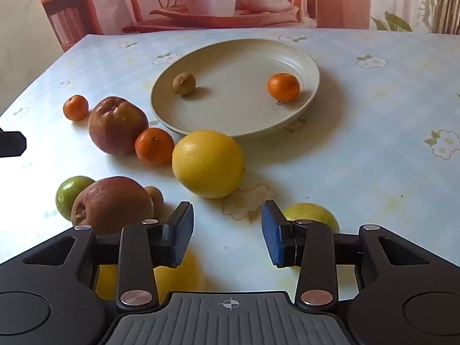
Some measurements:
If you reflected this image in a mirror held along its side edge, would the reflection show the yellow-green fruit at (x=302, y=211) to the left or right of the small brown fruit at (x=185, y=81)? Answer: left
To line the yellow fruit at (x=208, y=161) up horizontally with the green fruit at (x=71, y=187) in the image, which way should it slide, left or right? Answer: left
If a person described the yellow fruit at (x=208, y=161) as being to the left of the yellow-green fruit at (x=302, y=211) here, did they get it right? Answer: yes
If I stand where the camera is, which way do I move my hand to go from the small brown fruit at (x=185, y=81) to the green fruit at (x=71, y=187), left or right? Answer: left
